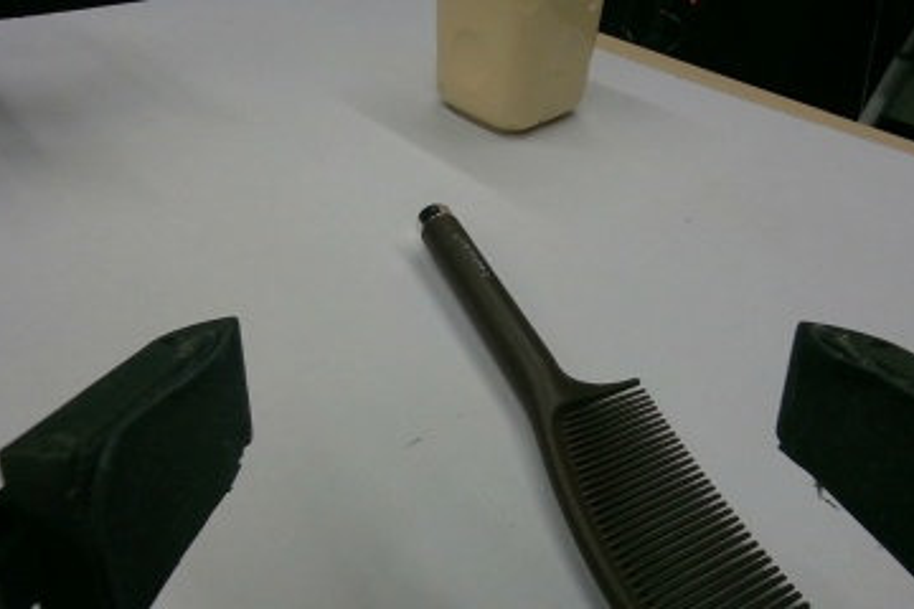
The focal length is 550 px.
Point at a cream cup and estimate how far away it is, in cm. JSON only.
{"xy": [514, 59], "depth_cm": 31.5}
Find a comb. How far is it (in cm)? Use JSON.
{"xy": [564, 407], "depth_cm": 18.4}
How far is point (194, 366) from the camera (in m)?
0.07
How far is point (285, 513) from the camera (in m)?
0.17
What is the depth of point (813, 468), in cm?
8.5
